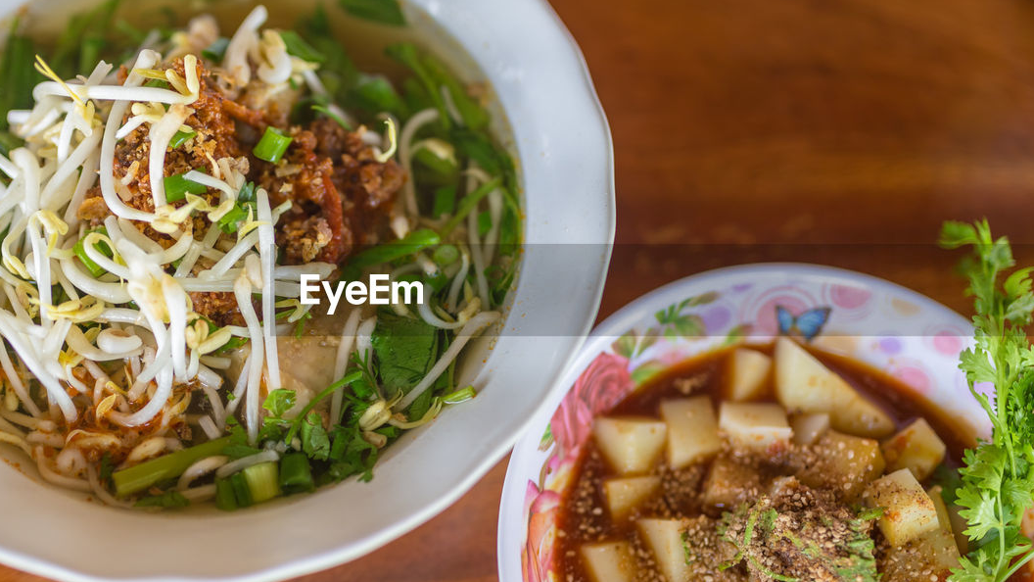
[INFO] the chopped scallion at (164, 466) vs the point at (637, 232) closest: The chopped scallion at (164, 466)
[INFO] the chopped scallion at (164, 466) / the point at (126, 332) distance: 3.6 cm
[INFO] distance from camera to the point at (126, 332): 27.3 cm
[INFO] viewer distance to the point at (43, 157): 28.3 cm
